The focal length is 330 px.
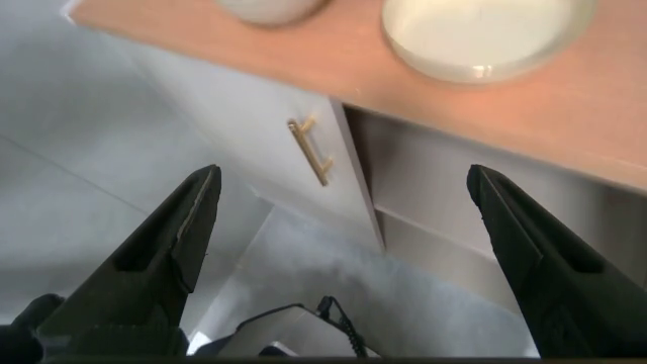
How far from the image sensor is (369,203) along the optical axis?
589mm

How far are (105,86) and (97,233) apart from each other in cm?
28.9

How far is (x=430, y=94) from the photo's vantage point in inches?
9.80

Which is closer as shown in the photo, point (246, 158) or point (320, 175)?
point (320, 175)

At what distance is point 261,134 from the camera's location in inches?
20.89

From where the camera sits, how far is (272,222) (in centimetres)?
111.2

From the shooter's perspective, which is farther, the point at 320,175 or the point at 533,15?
the point at 320,175

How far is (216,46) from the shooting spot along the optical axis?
356 mm

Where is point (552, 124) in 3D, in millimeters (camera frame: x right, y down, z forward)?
(147, -37, 210)

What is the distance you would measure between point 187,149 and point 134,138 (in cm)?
11.9

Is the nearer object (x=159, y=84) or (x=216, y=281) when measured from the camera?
(x=159, y=84)

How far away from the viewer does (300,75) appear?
0.300 metres

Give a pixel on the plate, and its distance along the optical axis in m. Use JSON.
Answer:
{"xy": [475, 29], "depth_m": 0.267}

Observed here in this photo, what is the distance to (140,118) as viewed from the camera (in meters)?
0.610

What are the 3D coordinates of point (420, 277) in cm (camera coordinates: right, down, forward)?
(27.8, 27.1, 93.8)

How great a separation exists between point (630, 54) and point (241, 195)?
86.8 cm

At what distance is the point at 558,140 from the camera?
8.09 inches

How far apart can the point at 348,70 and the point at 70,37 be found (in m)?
0.446
